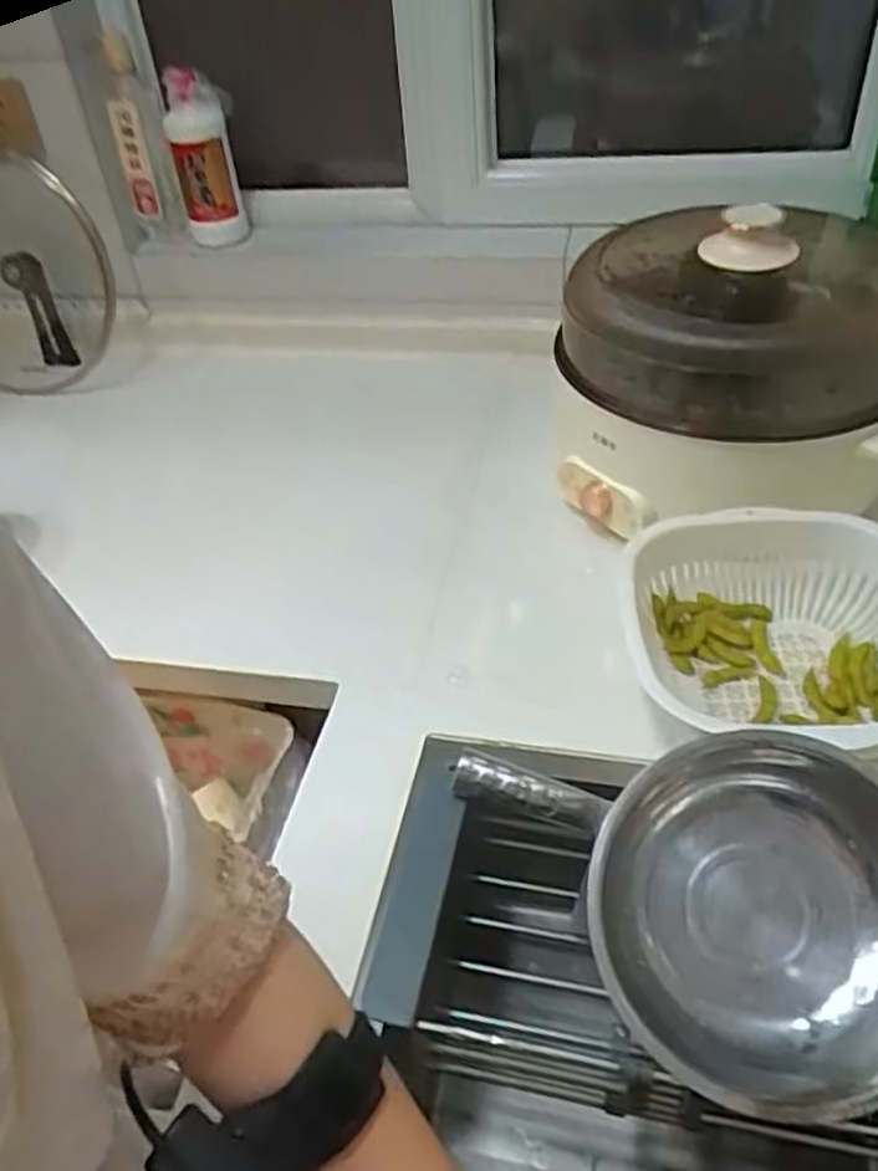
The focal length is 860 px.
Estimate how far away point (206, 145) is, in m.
0.996
